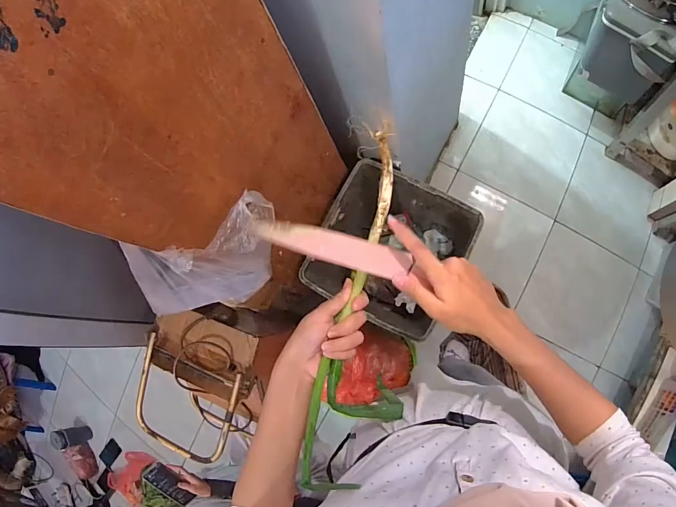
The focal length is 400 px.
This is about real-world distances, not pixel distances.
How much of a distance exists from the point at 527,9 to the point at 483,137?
70.8cm

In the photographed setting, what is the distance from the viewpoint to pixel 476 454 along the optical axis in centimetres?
29.8

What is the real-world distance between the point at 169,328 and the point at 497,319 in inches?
28.25

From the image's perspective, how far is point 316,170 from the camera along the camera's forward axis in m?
0.762

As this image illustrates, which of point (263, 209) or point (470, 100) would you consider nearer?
point (263, 209)

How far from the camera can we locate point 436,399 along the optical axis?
1.433 feet

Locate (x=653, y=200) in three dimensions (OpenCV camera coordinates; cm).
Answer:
(120.8, -19.8, 118.0)

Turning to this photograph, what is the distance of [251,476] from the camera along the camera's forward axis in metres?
0.372

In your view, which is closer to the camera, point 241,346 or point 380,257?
point 380,257

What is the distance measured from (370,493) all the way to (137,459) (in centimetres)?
166.8

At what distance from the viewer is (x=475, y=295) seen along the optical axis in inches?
15.19

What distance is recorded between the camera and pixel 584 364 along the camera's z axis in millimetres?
1153

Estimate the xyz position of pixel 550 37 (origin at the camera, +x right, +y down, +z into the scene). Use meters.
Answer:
(0.910, -0.946, 1.379)

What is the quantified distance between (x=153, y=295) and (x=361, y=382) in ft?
1.813

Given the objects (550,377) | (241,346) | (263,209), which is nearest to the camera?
(550,377)

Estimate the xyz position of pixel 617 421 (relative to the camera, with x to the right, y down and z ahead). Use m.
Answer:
(0.276, 0.175, 0.303)

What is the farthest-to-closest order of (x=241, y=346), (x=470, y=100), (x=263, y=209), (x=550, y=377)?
(x=470, y=100) → (x=241, y=346) → (x=263, y=209) → (x=550, y=377)

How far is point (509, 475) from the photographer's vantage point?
25.5 cm

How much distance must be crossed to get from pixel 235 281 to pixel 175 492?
81.2 cm

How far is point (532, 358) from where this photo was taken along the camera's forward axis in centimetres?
35.6

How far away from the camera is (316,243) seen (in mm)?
402

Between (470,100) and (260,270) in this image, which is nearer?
(260,270)

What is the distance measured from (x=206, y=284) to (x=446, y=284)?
1.053 feet
